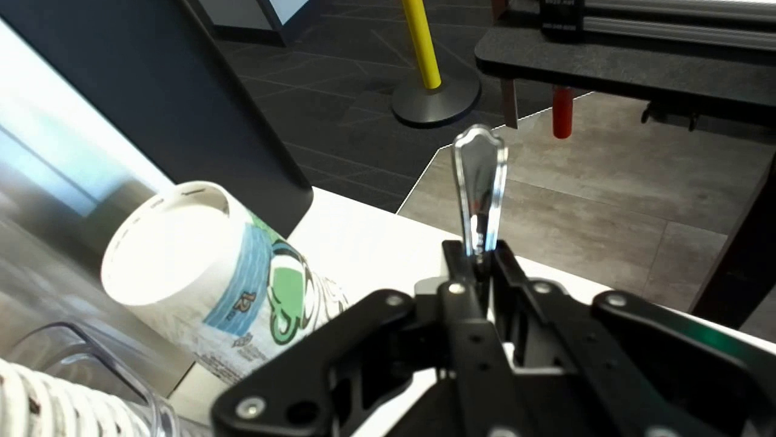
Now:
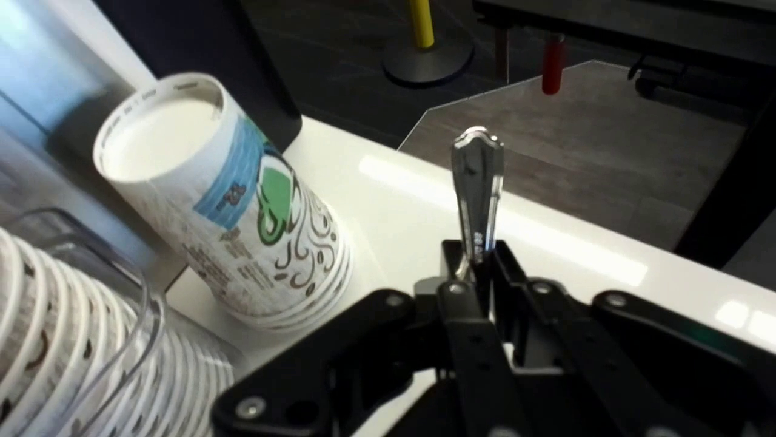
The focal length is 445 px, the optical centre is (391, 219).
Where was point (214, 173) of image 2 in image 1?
[223, 286]
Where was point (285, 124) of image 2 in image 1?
[294, 198]
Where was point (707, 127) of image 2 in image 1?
[726, 147]
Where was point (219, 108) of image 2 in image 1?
[226, 214]
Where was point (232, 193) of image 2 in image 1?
[242, 301]
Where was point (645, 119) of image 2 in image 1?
[661, 143]
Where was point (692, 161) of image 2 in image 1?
[714, 183]
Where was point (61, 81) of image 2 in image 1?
[73, 192]
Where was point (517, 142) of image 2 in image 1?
[532, 175]
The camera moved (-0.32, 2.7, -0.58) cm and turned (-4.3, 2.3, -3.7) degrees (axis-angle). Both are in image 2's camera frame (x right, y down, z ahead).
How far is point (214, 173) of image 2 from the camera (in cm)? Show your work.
In image 1: (223, 286)
Lens distortion: small
Corrected for the turn = (223, 286) rotated by (4.3, -2.3, 3.7) degrees = (201, 241)
Disparity in y = 241 - 173 = 68 px
Pixels from centre = 241 - 219 = 22 px
Depth = (focal length * move down - pixels from centre * move ahead) / disparity = (445 * 2.7 - 22 * (-0.58)) / 68 = (1201.5 - (-12.76)) / 68 = 1214.26 / 68 = 17.9 cm
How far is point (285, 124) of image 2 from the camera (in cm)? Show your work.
In image 1: (294, 198)
Lens distortion: small
Corrected for the turn = (294, 198) rotated by (4.3, -2.3, 3.7) degrees = (277, 157)
Disparity in y = 157 - 124 = 33 px
Pixels from centre = 157 - 219 = -62 px
Depth = (focal length * move down - pixels from centre * move ahead) / disparity = (445 * 2.7 - (-62) * (-0.58)) / 33 = (1201.5 - 35.96) / 33 = 1165.54 / 33 = 35.3 cm
